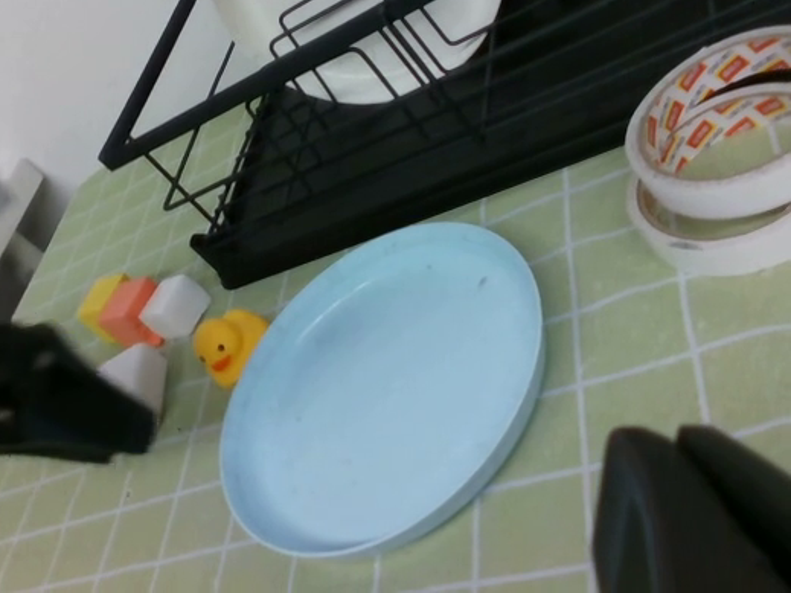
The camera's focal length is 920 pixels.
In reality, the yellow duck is 3.5 centimetres wide.
